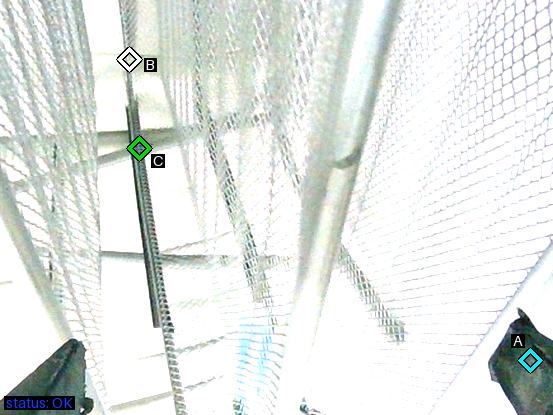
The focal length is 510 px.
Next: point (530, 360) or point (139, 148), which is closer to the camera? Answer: Point (530, 360)
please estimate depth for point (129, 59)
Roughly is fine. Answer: 39cm
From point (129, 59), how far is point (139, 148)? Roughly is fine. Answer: 8cm
